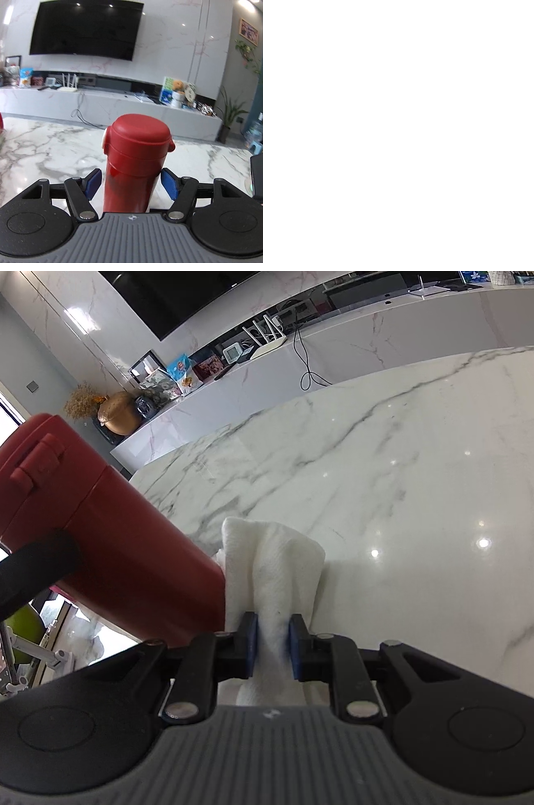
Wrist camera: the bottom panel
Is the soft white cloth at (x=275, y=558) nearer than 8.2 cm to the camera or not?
no
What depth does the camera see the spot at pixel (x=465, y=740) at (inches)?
Roughly 1.6 in.
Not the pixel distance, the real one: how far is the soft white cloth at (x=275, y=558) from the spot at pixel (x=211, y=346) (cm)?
~190.9 cm
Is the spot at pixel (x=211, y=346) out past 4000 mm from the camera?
no
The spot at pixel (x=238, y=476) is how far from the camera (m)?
Estimated at 0.355 m.
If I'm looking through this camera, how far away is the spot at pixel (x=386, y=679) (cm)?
Around 7.4 cm.
